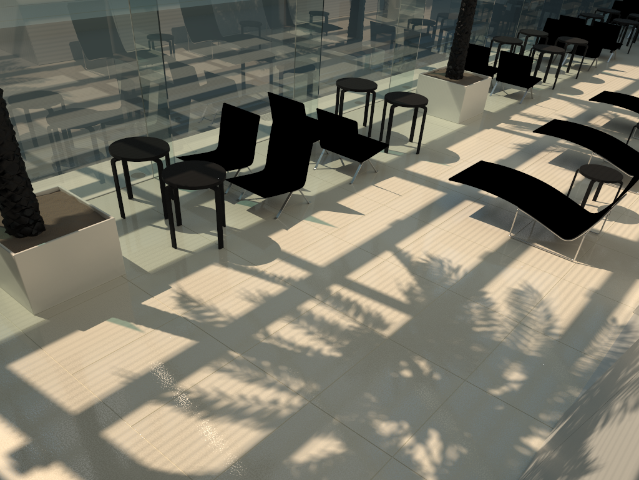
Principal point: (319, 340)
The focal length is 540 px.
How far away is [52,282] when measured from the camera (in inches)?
200

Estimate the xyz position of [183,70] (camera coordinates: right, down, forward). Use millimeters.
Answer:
(-1772, -3518, 7071)

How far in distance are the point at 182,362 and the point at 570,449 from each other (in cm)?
312

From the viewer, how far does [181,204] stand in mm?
6953

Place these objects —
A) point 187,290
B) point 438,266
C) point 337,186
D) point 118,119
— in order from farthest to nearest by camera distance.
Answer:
point 337,186 → point 118,119 → point 438,266 → point 187,290

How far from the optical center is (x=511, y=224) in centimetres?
708

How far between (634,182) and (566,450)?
4338 millimetres

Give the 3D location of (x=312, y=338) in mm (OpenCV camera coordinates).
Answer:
(-61, -28, 5074)

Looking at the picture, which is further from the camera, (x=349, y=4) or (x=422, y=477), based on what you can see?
(x=349, y=4)

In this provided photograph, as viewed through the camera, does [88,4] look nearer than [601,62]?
Yes

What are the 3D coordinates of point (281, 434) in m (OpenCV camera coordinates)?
(-0.29, 0.71, 4.18)

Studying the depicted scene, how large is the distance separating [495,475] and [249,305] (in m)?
2.78

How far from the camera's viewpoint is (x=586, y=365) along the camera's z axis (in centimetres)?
501

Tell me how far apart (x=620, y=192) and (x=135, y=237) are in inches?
273

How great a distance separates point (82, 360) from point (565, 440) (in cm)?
381

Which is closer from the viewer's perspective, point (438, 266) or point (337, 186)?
point (438, 266)

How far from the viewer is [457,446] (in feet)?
13.8

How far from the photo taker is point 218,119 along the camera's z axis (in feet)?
25.9

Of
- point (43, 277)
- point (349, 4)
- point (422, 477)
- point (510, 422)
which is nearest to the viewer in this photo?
point (422, 477)

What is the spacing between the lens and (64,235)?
5.04 m

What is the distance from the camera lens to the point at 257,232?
21.4 feet

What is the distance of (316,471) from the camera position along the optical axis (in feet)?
12.9

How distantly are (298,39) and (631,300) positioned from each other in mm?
6045
